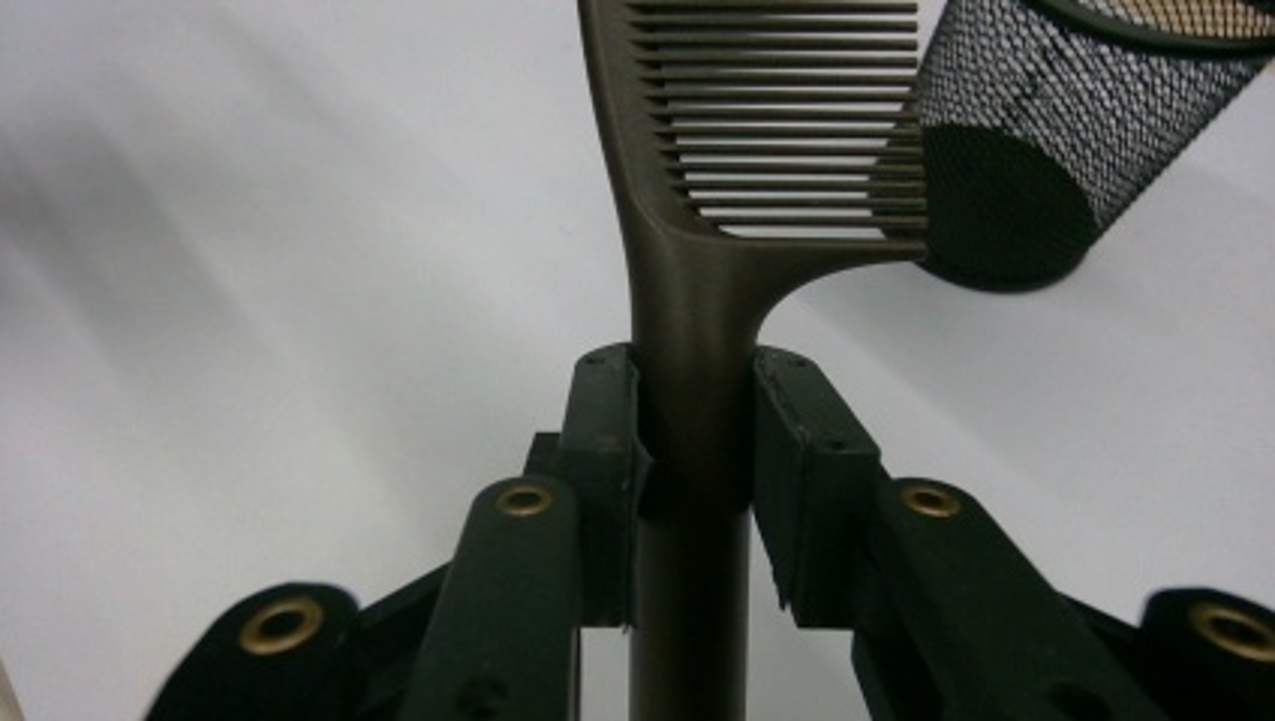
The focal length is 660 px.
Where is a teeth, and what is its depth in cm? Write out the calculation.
Location: (780, 79)
Edges: (654, 118), (915, 118)
Size in pixels = 915 - 654 = 261 px
True size ~ 3.2 cm
Distance = focal length * true size / size in pixels = 660 * 3.2 / 261 = 8.1 cm
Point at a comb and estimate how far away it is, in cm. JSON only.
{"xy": [759, 127], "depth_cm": 8.1}
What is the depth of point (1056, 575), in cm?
18.0
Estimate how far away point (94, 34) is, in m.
0.29
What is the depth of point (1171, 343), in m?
0.22
